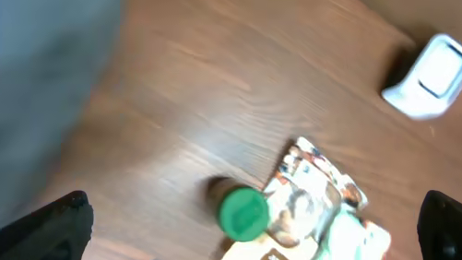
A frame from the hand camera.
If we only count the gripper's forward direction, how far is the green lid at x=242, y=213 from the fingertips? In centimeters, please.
approx. 20.1 centimeters
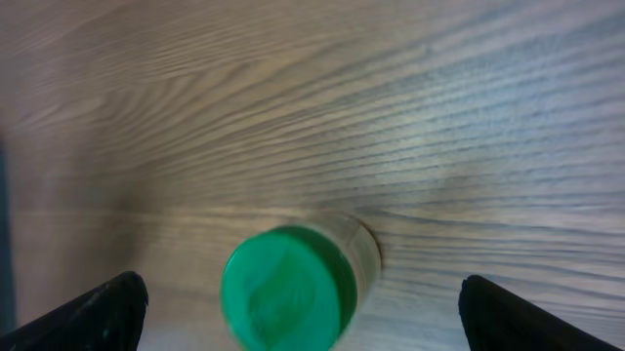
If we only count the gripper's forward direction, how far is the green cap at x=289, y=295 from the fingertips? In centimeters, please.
approx. 2.8 centimeters
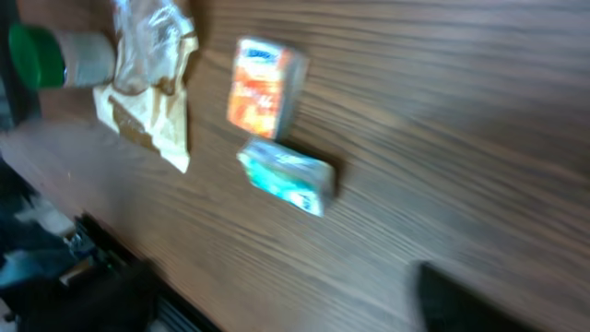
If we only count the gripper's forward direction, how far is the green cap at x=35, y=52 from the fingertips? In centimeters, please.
approx. 25.1 centimeters
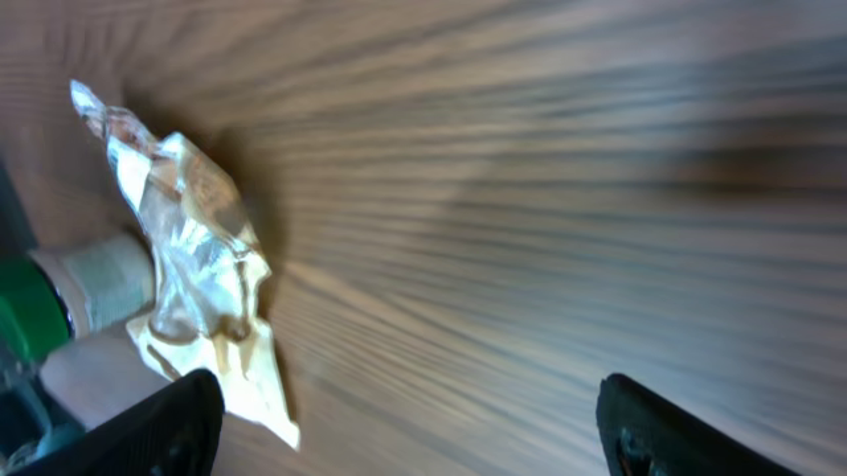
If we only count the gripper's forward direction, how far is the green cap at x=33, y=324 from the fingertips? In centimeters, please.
approx. 14.1 centimeters
